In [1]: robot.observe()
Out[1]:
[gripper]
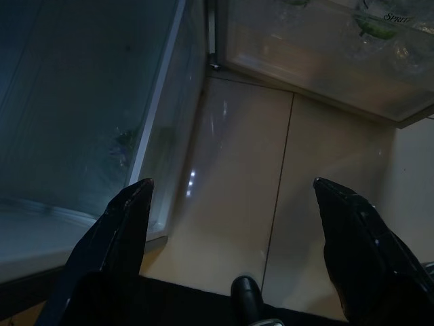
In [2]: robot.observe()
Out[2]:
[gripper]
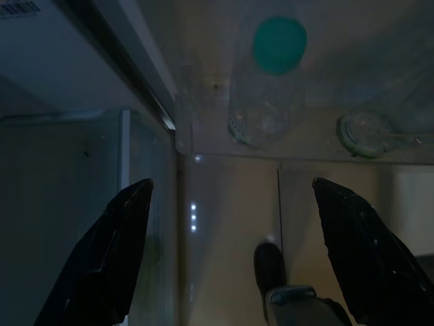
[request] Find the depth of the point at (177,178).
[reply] 27.0 inches
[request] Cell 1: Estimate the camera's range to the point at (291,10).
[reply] 17.4 inches
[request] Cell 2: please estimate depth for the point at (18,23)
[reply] 8.0 inches
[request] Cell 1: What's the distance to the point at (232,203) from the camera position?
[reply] 27.6 inches
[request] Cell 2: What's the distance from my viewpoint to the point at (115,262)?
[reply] 2.9 inches
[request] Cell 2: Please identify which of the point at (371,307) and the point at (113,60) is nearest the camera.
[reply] the point at (371,307)
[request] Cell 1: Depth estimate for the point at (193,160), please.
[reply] 28.2 inches
